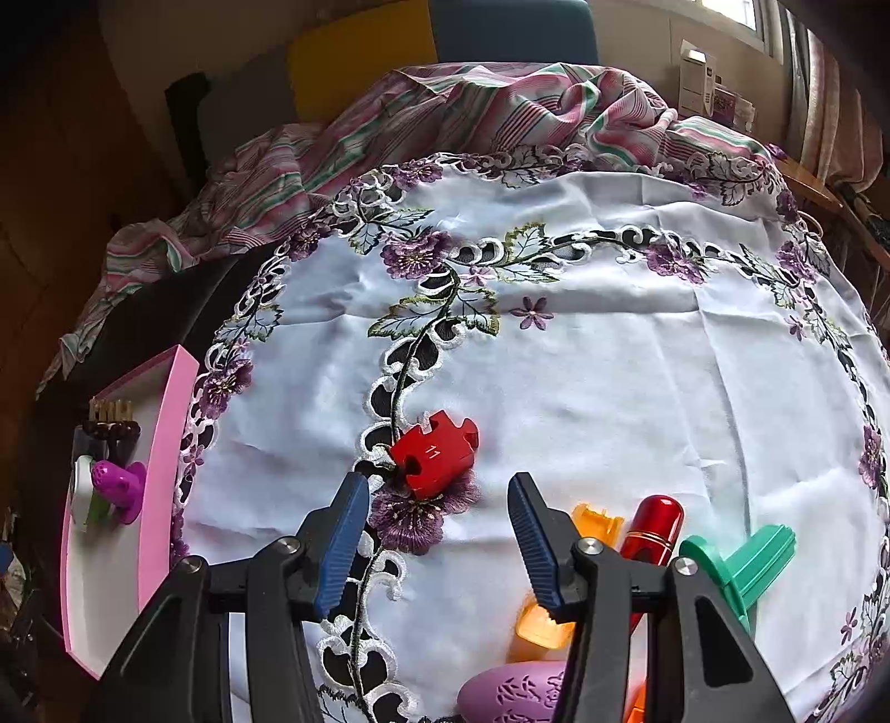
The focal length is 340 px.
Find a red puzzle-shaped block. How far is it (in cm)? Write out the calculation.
Position in the image: (437, 459)
Endpoints: (404, 475), (475, 424)
Size in the image = √((475 − 404)² + (475 − 424)²) = 87 px
Real size ≈ 4.5 cm
Distance = focal length × real size ÷ size in the image = 340 × 4.5 ÷ 87 = 17.6 cm
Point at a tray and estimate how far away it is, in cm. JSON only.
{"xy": [162, 445], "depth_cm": 18.8}
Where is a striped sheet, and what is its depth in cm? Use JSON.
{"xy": [473, 111], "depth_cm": 34.2}
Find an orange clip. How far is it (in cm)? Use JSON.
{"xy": [598, 520], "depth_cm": 14.0}
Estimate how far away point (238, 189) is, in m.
0.491
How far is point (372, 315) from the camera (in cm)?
25.0
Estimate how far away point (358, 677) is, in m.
0.120
